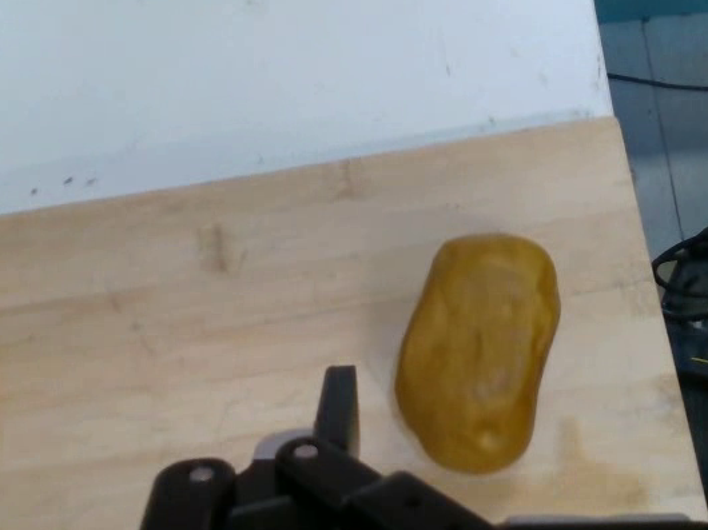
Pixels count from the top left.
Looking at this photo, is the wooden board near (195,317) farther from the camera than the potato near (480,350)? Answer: Yes.
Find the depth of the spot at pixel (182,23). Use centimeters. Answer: 42.4 cm.
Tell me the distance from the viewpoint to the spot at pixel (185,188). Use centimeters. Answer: 38.1 cm.
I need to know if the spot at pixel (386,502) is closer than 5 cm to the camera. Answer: No.
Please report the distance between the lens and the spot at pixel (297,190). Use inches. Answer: 14.7 in.
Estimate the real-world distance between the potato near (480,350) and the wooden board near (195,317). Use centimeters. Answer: 13.6 cm.
